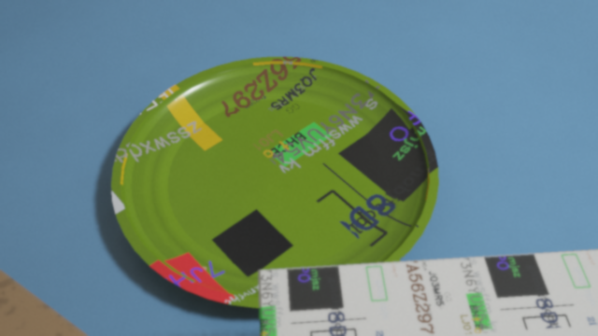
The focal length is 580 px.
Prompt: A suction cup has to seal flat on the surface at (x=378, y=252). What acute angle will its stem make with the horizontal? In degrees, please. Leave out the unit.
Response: 63

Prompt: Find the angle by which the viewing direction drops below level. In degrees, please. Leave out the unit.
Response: 50

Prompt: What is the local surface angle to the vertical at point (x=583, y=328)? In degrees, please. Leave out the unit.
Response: 90

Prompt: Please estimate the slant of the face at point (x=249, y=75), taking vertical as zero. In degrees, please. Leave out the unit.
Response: 58

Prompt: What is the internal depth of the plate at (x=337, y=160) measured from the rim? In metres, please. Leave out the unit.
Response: 0.011

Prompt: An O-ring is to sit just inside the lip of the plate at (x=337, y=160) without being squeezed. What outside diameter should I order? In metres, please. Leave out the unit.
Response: 0.147

